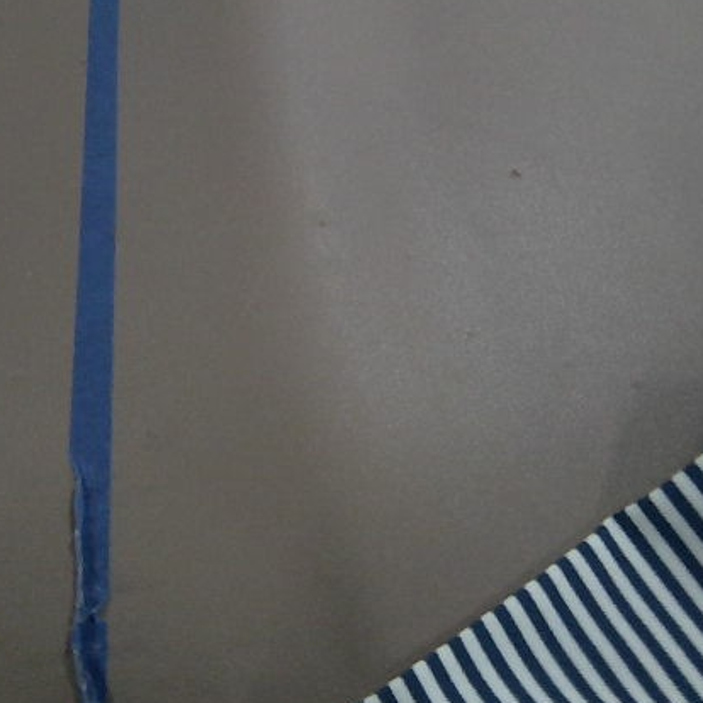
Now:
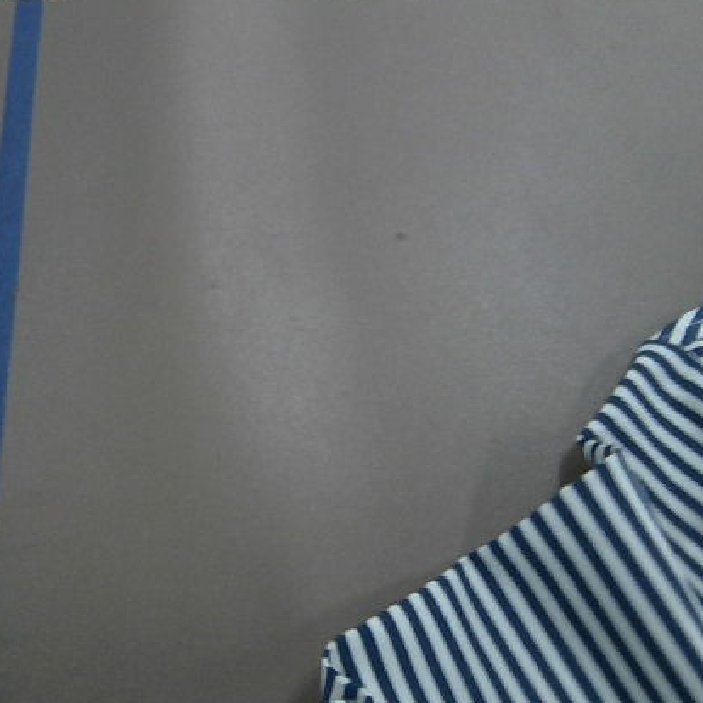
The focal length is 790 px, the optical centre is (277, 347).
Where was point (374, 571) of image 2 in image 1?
[515, 518]
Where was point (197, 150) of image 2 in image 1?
[297, 84]
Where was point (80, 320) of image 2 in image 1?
[187, 258]
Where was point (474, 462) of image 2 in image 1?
[612, 406]
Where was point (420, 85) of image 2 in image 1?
[525, 19]
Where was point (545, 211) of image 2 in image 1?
[667, 148]
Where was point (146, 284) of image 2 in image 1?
[254, 221]
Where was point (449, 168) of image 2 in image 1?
[562, 104]
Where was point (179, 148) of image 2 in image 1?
[277, 82]
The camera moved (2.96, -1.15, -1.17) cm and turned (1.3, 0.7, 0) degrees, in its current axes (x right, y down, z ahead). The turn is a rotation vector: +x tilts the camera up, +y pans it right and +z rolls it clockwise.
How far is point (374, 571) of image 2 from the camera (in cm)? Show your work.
In image 1: (515, 518)
Lens distortion: small
Corrected for the turn = (515, 518) rotated by (-1.3, -0.7, 0) degrees = (506, 536)
Parallax in x = 506 - 374 = 132 px
Pixels from centre = 506 - 277 = 229 px
Depth = (focal length * move right - pixels from centre * move ahead) / parallax = (790 * 2.96 - 229 * (-1.17)) / 132 = (2338.4 - (-267.93)) / 132 = 2606.33 / 132 = 19.7 cm
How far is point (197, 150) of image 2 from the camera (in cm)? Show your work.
In image 1: (297, 84)
Lens distortion: small
Corrected for the turn = (297, 84) rotated by (-1.3, -0.7, 0) degrees = (287, 104)
Parallax in x = 287 - 197 = 90 px
Pixels from centre = 287 - 277 = 10 px
Depth = (focal length * move right - pixels from centre * move ahead) / parallax = (790 * 2.96 - 10 * (-1.17)) / 90 = (2338.4 - (-11.7)) / 90 = 2350.1 / 90 = 26.1 cm
